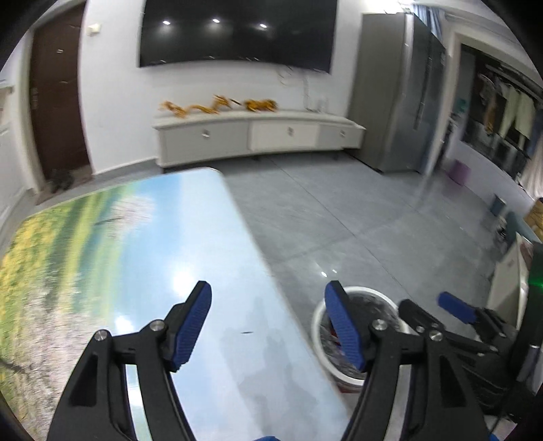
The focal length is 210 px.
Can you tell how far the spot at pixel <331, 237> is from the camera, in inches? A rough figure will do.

39

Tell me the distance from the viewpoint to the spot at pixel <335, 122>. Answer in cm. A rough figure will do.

157

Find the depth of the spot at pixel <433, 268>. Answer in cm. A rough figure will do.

88

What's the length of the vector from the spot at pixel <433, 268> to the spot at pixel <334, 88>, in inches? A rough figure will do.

70

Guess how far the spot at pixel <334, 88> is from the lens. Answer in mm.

1613

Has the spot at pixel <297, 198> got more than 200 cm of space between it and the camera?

No

